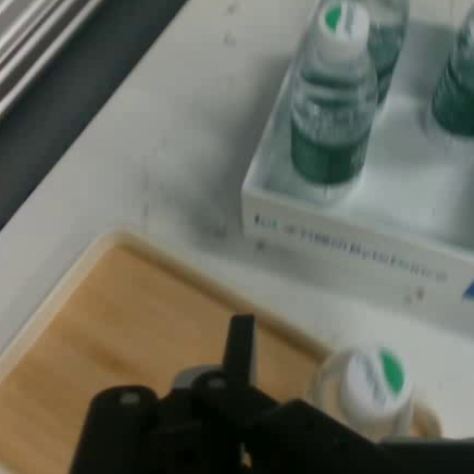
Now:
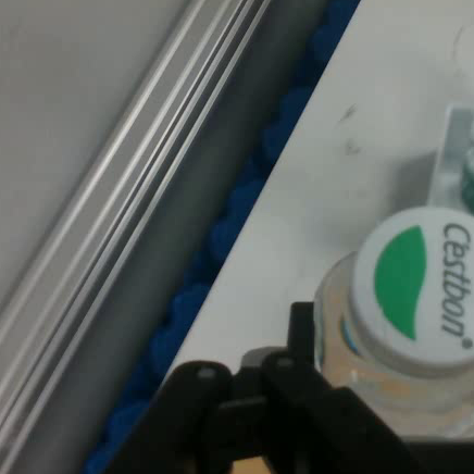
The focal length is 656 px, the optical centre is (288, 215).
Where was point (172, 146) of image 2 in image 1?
[52, 26]
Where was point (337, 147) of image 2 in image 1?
[215, 37]
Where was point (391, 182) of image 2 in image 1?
[261, 74]
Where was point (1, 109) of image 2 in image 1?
out of view
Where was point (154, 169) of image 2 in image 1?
[30, 43]
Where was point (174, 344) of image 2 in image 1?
hidden
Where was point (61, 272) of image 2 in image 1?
out of view
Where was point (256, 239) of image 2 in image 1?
[122, 107]
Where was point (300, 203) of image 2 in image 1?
[172, 81]
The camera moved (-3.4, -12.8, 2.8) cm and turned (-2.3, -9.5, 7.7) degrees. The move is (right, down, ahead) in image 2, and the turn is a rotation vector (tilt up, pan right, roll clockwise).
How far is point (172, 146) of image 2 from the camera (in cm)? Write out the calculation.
Same point in image 1: (52, 26)
Lens distortion: small
Without the rotation = (52, 26) rotated by (2.3, 9.5, -7.7) degrees = (143, 32)
Shift in y = 32 - 146 = -114 px
Pixels from centre = 32 - 215 = -183 px
Depth = (focal length × move down - pixels from centre × move ahead) / shift = (656 × (-12.8) - (-183) × 2.8) / (-114) = (-8396.8 - (-512.4)) / (-114) = -7884.4 / (-114) = 69.2 cm
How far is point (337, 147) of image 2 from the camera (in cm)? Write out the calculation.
Same point in image 1: (215, 37)
Lens distortion: small
Without the rotation = (215, 37) rotated by (2.3, 9.5, -7.7) degrees = (299, 14)
Shift in y = 14 - 147 = -133 px
Pixels from centre = 14 - 215 = -201 px
Depth = (focal length × move down - pixels from centre × move ahead) / shift = (656 × (-12.8) - (-201) × 2.8) / (-133) = (-8396.8 - (-562.8)) / (-133) = -7834 / (-133) = 58.9 cm
